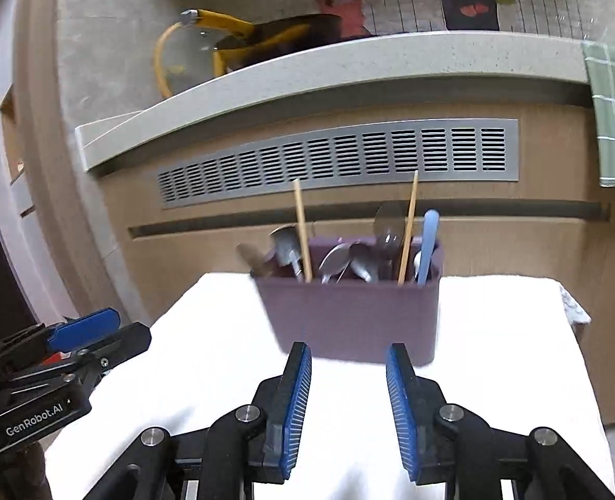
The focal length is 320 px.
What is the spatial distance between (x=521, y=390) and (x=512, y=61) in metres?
0.349

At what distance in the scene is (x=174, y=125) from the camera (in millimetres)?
451

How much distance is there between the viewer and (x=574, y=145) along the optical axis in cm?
28.0

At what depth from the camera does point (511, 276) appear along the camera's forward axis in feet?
1.250

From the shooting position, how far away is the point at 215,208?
52.1cm

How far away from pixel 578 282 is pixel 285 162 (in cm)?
47.0

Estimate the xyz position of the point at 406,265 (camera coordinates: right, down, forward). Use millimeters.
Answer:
(102, 15, 319)

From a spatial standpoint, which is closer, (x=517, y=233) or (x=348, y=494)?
(x=348, y=494)

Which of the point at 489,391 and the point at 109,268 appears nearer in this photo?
the point at 489,391

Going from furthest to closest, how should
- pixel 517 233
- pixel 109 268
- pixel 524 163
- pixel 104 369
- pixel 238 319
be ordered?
1. pixel 109 268
2. pixel 238 319
3. pixel 517 233
4. pixel 524 163
5. pixel 104 369

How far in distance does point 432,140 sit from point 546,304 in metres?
0.253

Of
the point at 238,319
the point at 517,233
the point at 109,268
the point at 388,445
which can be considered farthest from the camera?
the point at 109,268

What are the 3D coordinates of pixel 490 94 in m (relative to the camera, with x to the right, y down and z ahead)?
(0.211, -0.191, 0.304)

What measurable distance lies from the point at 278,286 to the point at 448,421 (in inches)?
9.69

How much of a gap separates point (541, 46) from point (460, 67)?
108 mm

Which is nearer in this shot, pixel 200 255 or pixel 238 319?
pixel 238 319

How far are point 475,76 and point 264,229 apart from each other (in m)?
0.378

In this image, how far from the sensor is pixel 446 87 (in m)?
0.322

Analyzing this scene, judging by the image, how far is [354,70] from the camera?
332 millimetres

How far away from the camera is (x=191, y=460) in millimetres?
66

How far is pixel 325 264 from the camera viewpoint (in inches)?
13.27

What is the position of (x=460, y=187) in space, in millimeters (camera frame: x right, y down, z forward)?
(192, -82, 368)

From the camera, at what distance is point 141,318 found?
0.723m
